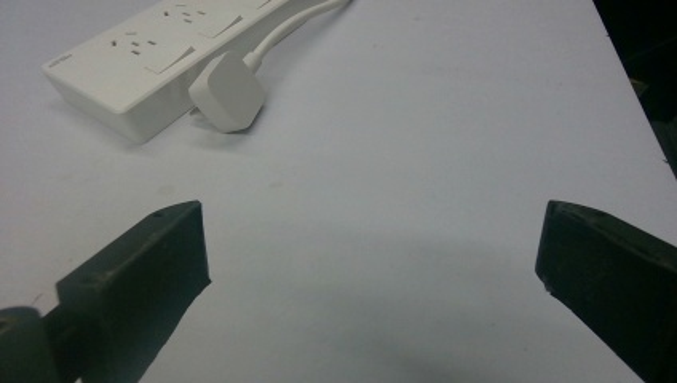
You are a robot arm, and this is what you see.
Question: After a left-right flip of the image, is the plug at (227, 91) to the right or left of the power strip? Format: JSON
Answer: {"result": "left"}

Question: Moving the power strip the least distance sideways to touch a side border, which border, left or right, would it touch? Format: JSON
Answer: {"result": "left"}

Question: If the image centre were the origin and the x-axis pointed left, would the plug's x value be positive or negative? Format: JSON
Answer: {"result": "positive"}

